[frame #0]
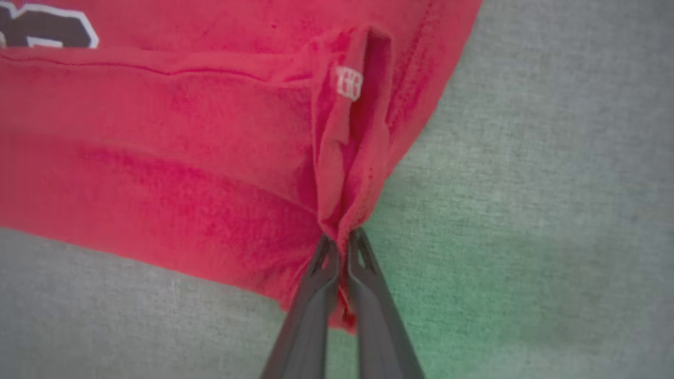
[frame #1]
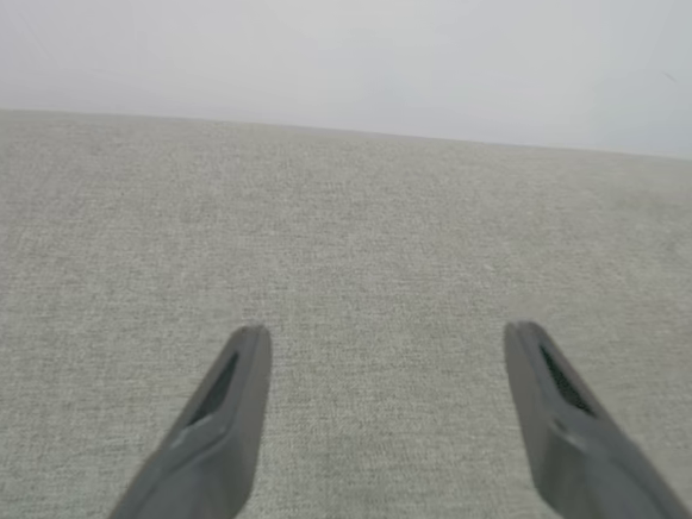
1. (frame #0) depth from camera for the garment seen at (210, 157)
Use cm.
Around 9.7 centimeters
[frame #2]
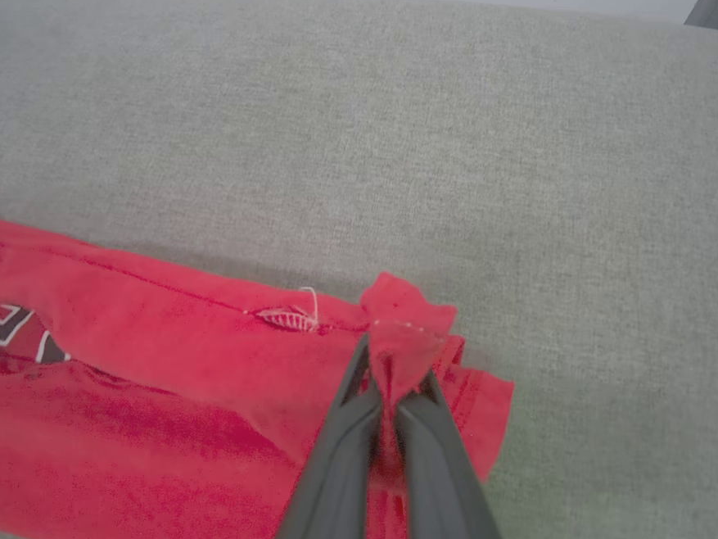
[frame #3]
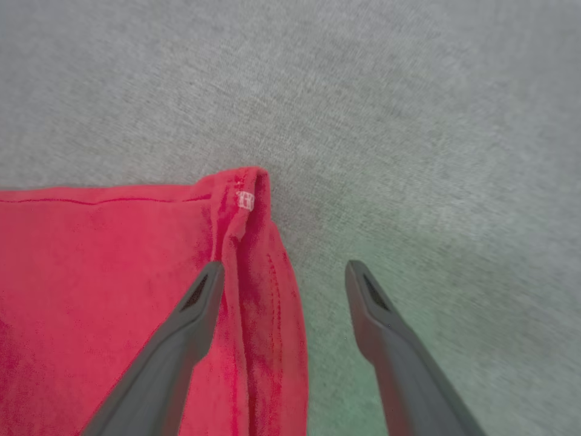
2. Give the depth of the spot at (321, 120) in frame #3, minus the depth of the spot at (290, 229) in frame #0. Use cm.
4.7 centimeters
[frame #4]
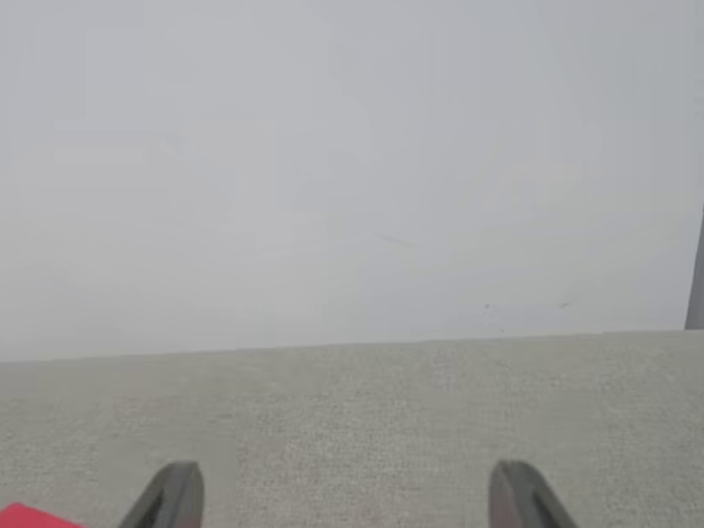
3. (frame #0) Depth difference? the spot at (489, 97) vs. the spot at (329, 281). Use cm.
Around 2.0 centimeters
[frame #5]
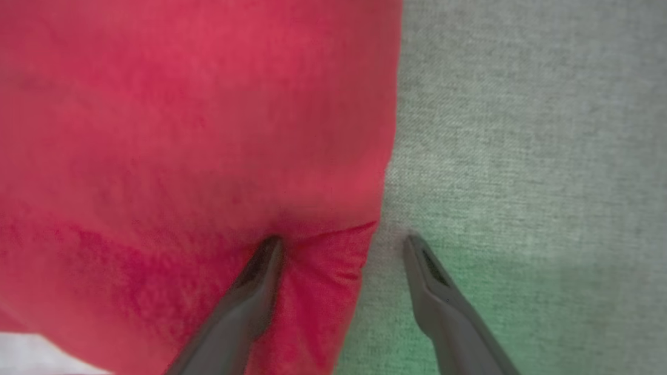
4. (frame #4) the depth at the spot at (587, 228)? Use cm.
Around 59.0 centimeters
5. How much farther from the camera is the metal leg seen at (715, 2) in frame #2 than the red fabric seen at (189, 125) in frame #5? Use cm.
28.1 centimeters
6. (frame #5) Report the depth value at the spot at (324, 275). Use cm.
Around 9.3 centimeters
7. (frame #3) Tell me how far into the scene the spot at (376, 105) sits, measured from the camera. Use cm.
Around 14.7 centimeters
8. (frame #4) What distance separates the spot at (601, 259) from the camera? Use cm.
Around 59.8 centimeters
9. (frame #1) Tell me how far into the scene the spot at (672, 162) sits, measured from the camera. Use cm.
Around 39.9 centimeters
